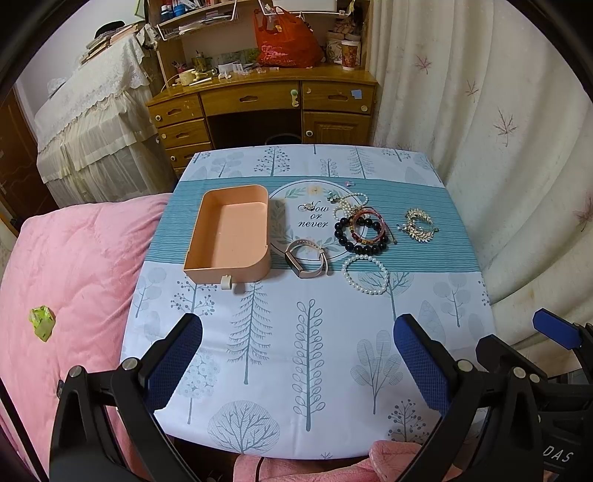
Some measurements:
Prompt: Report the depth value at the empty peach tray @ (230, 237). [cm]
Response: 40 centimeters

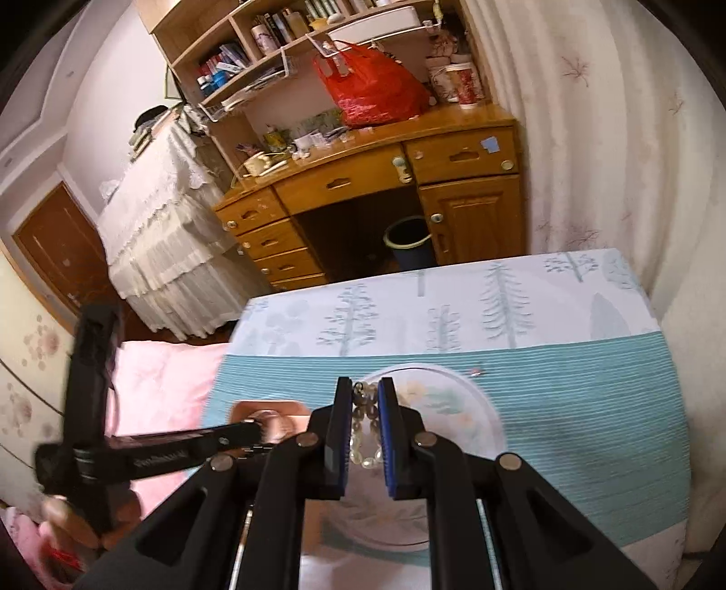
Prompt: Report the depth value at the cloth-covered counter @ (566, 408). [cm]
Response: 21 centimeters

